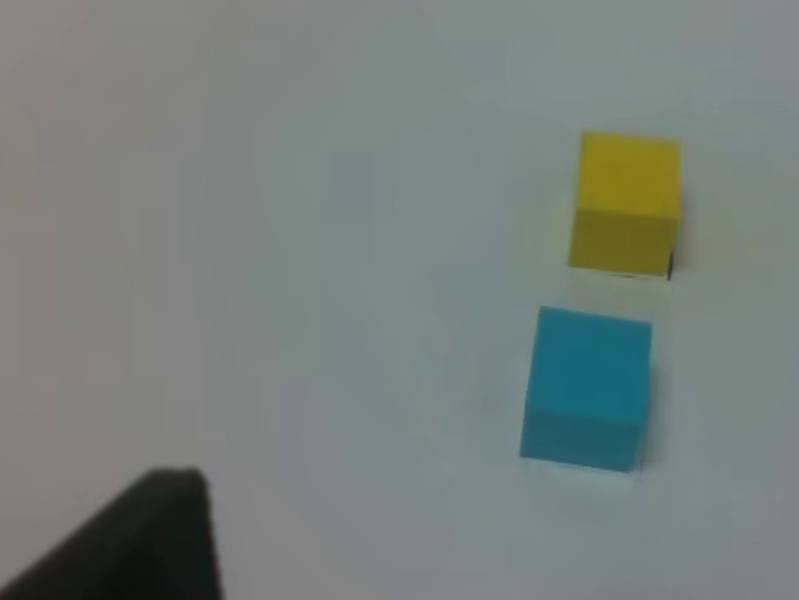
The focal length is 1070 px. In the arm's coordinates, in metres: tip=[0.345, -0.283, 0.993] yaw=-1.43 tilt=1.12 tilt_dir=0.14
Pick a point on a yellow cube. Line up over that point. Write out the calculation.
Yellow cube: pixel (629, 203)
Going straight down, the gripper lands: below the image
Error right in the image ≈ 0.054 m
Error up in the image ≈ 0.225 m
Image right, in the arm's axes = (cos(yaw), sin(yaw)) = (cos(-1.43), sin(-1.43)) = (0.140, -0.990)
Image up, in the arm's axes = (-sin(yaw), cos(yaw)) = (0.990, 0.140)
Move = error right × image right + error up × image up = 0.054 × (0.140, -0.990) + 0.225 × (0.990, 0.140) = (0.230, -0.022) m
Target = tip + move = (0.345, -0.283) + (0.230, -0.022) = (0.575, -0.305) m
Distance to move = √(0.230² + (-0.022)²) = 0.231 m
Lined up before the move (within 0.02 m)? 0.231 ≥ 0.02, so no
